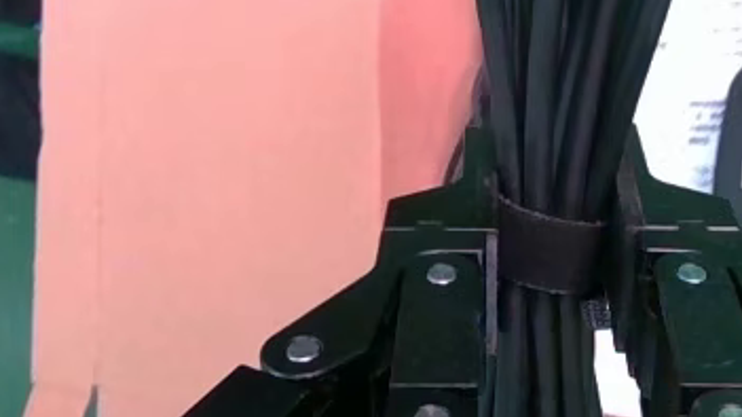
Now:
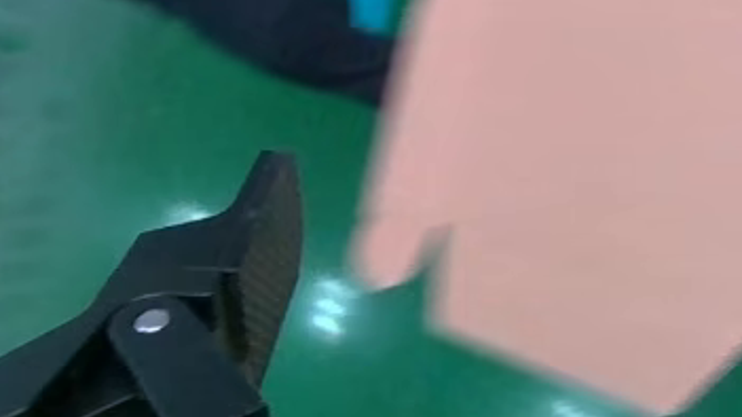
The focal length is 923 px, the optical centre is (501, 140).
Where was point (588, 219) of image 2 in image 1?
hidden
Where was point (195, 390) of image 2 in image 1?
on the gripper
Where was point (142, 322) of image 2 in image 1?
on the gripper
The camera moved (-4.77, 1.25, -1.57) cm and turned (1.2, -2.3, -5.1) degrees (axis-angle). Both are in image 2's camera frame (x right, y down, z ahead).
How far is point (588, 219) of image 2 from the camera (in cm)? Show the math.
Same point in image 1: hidden, so can't triangulate
Depth by eye ≈ 34.7 cm
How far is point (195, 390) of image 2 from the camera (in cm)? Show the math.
Same point in image 1: it moves with the camera, so can't triangulate
Depth by eye ≈ 9.9 cm
